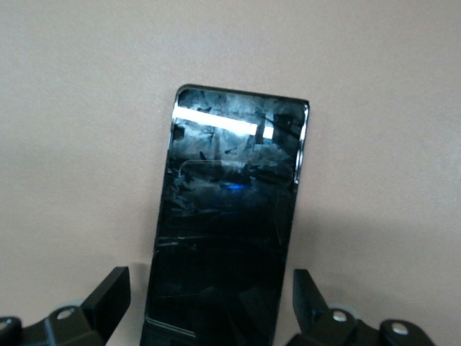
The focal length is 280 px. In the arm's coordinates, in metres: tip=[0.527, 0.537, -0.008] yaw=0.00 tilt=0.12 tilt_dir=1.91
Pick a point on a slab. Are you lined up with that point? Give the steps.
Slab: pixel (230, 216)
Spot straight below the gripper: (213, 275)
Error right in the image ≈ 0.011 m
Error up in the image ≈ 0.038 m
Image right, in the arm's axes = (cos(yaw), sin(yaw)) = (cos(0.00), sin(0.00)) = (1.000, 0.000)
Image up, in the arm's axes = (-sin(yaw), cos(yaw)) = (0.000, 1.000)
Move = error right * image right + error up * image up = 0.011 * (1.000, 0.000) + 0.038 * (0.000, 1.000) = (0.011, 0.038) m
New position = tip + move = (0.527, 0.537) + (0.011, 0.038) = (0.538, 0.575) m
Distance to move = sqrt(0.011^2 + 0.038^2) = 0.040 m
Lined up (within 0.02 m)? 0.040 >= 0.02, so no
